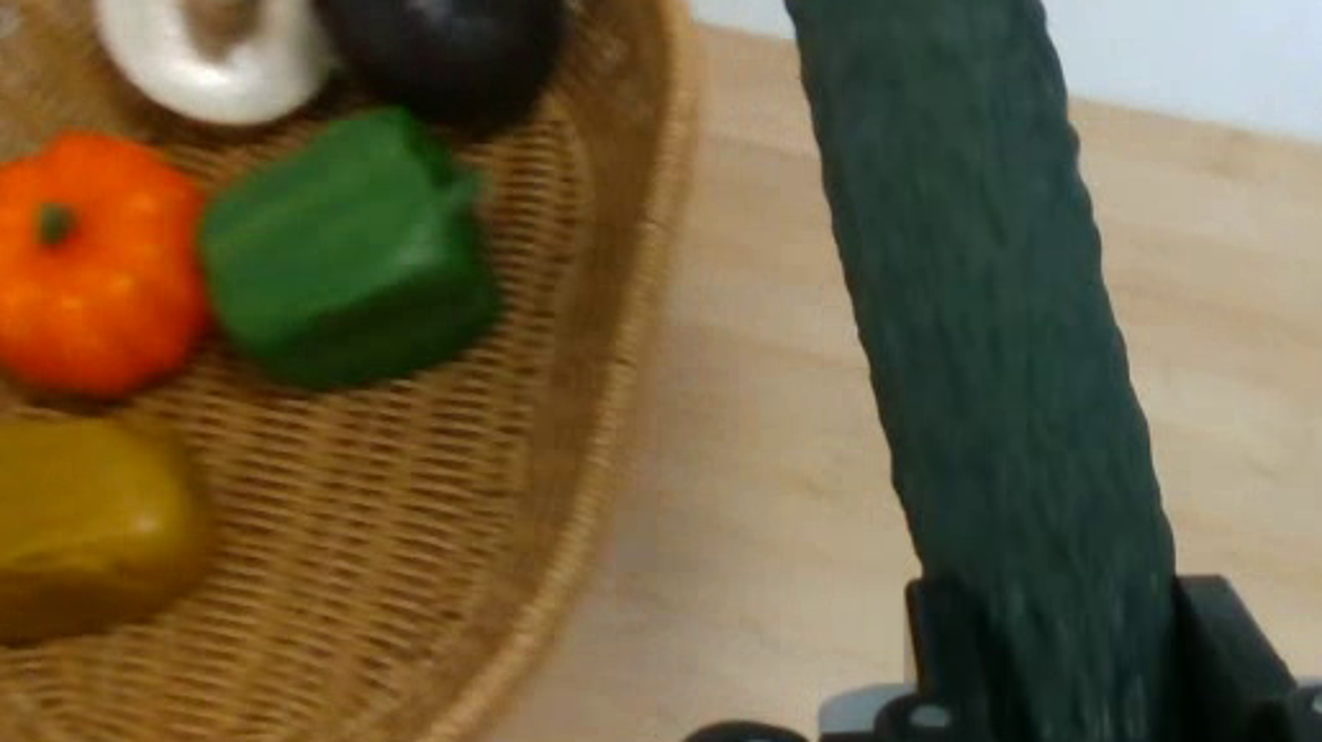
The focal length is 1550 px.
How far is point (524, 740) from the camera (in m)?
0.46
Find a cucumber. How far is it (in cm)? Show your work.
Pixel: (989, 365)
Endpoints: (879, 413), (1126, 354)
Apparent size = √((1126 − 879)² + (413 − 354)²) = 254 px
Actual size ≈ 3.2 cm
Distance from the camera = focal length × actual size / apparent size = 1550 × 3.2 / 254 = 19.5 cm
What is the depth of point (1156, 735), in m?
0.19
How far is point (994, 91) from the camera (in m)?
0.20
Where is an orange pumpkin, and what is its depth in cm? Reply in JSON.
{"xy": [101, 263], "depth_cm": 46.6}
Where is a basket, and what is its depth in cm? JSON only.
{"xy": [334, 620], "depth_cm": 47.8}
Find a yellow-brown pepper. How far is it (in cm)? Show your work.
Pixel: (91, 522)
Endpoints: (109, 417), (109, 627)
Apparent size = 627 − 417 = 210 px
Actual size ≈ 6.4 cm
Distance from the camera = focal length × actual size / apparent size = 1550 × 6.4 / 210 = 47.2 cm
